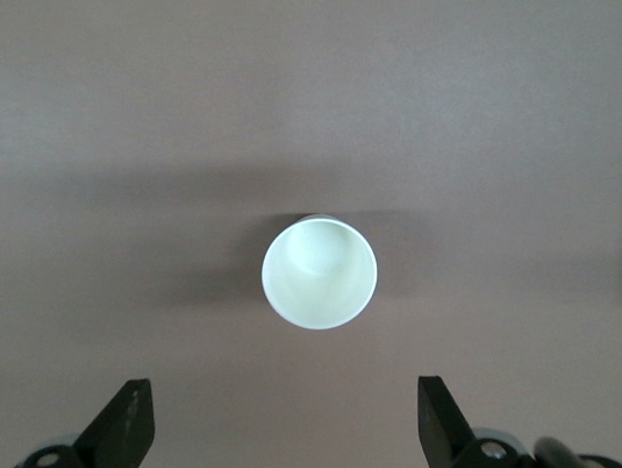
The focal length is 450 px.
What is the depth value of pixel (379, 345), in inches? 15
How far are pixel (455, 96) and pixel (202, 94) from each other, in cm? 20
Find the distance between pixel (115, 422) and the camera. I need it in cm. 12
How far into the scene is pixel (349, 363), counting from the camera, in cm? 40
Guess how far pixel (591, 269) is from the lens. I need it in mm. 368
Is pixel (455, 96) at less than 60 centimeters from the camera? yes
